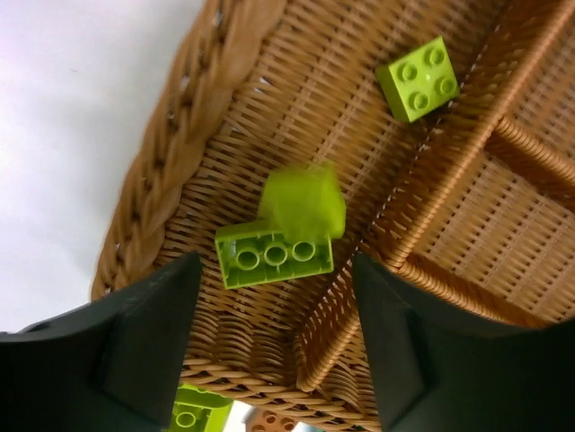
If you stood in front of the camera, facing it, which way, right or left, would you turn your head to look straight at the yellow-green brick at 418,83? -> Left.
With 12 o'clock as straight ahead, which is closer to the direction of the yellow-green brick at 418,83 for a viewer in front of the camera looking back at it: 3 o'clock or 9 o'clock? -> 9 o'clock.
